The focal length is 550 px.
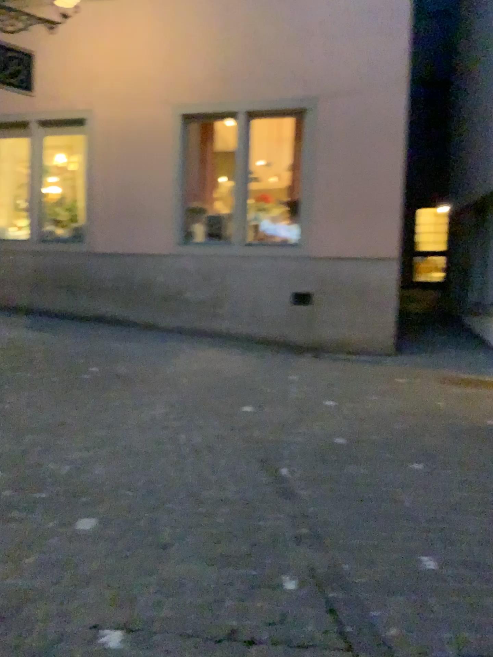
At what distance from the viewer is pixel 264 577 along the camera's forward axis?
224 cm

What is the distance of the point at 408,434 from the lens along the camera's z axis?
13.5 feet

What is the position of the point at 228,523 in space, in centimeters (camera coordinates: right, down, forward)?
(-8, 98, 266)

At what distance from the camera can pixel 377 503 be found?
297cm

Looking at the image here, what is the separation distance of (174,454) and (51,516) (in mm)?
1001

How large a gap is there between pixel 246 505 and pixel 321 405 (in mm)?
2017

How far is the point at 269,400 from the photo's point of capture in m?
4.88

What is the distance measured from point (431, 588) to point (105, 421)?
8.25 feet

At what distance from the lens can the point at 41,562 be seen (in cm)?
223

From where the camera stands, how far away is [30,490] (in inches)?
111

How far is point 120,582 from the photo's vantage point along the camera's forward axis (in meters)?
2.13

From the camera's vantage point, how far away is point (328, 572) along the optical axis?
2.31m

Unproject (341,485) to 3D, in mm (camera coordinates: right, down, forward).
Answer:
(556, 949, 3178)

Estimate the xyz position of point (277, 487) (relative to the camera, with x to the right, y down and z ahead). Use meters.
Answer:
(0.18, 0.94, 3.11)

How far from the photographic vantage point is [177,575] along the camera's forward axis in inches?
86.8

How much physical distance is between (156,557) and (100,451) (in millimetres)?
1205
